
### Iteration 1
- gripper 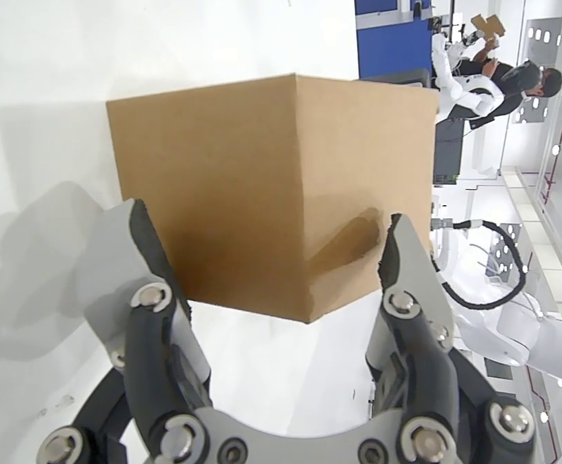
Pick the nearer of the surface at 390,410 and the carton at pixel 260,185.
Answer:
the surface at 390,410
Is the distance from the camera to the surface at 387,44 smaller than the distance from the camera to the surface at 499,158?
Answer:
yes
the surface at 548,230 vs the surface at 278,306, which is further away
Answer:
the surface at 548,230

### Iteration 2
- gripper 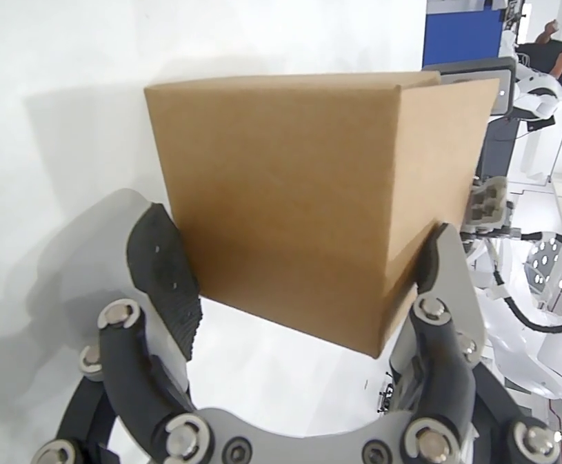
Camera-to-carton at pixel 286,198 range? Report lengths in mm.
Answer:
94 mm
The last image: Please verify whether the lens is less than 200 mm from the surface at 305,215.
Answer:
yes
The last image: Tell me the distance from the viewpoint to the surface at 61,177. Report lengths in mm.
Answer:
88 mm
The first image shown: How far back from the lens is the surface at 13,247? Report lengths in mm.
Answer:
102 mm
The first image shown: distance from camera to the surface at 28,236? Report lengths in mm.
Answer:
106 mm
